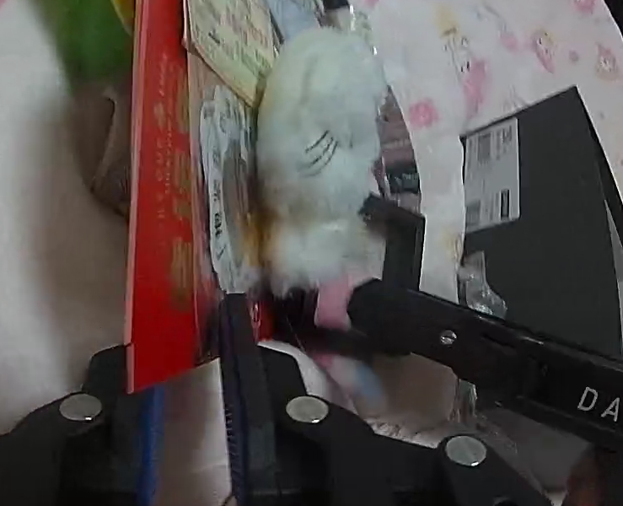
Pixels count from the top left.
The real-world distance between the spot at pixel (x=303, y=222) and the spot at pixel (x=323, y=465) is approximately 101 millimeters.
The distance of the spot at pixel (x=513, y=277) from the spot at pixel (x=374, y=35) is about 176 millimeters.
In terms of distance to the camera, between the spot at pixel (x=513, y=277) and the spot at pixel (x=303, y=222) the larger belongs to the spot at pixel (x=513, y=277).
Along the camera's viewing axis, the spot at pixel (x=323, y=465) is 73 millimeters out.
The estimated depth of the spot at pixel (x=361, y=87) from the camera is 166 millimeters.
